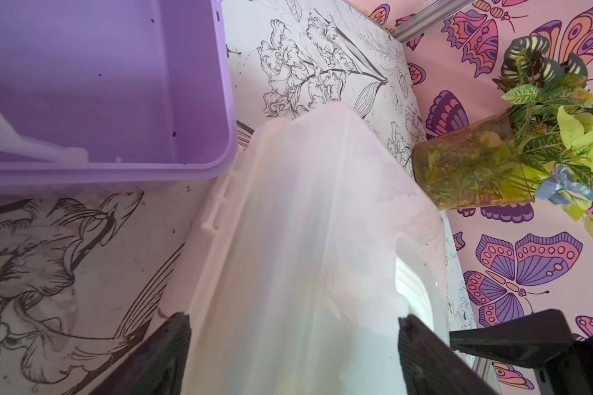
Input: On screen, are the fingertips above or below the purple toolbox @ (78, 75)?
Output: Below.
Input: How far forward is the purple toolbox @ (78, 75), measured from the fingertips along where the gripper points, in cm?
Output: 11.0 cm.
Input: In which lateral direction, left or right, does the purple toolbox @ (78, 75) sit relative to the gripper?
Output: Left.
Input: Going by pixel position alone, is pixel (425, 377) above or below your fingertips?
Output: Below.
